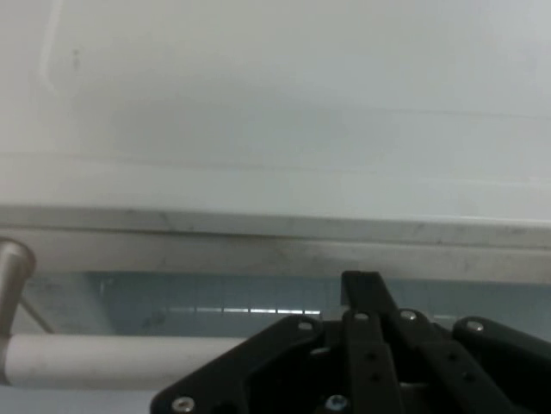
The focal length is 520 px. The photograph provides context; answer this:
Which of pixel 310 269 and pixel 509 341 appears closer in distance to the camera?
pixel 509 341

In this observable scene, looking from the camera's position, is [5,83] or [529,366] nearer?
[529,366]

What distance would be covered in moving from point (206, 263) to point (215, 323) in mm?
244

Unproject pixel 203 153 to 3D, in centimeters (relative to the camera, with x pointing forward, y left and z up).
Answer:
(20.2, 2.8, 2.1)

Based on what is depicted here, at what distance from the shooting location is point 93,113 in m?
0.206

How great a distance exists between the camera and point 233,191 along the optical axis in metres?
0.195

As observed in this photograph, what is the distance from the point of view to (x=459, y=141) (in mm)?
214

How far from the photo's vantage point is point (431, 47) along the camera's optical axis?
0.781 ft

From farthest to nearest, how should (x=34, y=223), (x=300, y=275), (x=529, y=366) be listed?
(x=300, y=275)
(x=34, y=223)
(x=529, y=366)

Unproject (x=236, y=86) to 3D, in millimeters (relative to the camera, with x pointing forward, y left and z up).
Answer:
(219, 17, 50)

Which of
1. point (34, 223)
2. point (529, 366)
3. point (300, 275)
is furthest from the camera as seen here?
point (300, 275)

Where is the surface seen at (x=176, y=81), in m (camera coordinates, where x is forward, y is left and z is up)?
(0.217, 0.042, 0.052)

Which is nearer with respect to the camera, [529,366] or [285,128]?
[529,366]

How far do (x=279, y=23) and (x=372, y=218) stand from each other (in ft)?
0.340

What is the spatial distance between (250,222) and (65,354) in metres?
0.078

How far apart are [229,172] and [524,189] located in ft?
0.378

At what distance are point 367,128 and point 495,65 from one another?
0.237 ft

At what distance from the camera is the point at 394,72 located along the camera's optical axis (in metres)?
0.229

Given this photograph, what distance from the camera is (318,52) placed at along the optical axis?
23.2 centimetres

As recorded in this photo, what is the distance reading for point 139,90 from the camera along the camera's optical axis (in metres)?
0.214

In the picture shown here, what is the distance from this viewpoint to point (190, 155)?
0.659ft

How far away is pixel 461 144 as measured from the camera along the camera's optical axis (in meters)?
0.213

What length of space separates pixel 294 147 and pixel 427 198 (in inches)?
2.16
